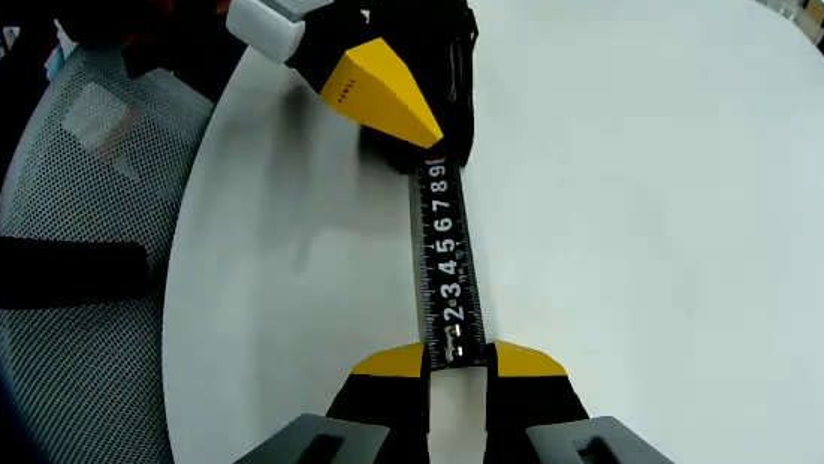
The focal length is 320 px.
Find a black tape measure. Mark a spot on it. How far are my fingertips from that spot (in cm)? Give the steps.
Where the fingertips would meet: at (469, 333), depth ≈ 12.5 cm
Black tape measure: at (453, 336), depth ≈ 10.9 cm
Forward = object depth - fingertip depth = 10.9 - 12.5 = -1.6 cm
Right of the fingertips ≈ -0.6 cm
Down from the fingertips ≈ -0.7 cm
Total distance = sqrt(forward^2 + right^2 + down^2) = sqrt((-1.6)^2 + (-0.6)^2 + (-0.7)^2) = 1.8 cm
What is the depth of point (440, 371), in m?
0.12
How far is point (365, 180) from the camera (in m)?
0.17
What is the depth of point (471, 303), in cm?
11.6
